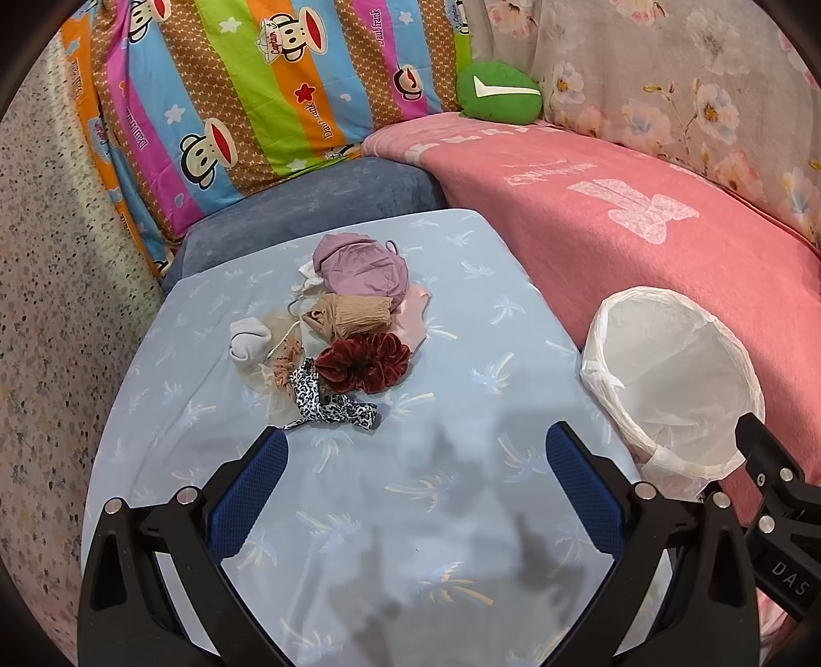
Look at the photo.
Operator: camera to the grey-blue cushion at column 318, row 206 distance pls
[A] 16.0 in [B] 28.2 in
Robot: B
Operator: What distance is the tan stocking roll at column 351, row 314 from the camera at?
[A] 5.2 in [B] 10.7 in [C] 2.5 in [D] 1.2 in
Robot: B
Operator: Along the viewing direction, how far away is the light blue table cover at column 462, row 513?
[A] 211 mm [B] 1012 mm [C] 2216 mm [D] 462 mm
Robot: A
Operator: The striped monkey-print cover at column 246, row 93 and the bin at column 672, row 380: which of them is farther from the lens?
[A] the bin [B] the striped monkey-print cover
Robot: B
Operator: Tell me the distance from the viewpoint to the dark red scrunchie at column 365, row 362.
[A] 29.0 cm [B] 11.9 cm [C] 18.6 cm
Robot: A
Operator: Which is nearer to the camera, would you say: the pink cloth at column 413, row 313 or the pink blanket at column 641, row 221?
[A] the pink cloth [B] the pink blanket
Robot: A
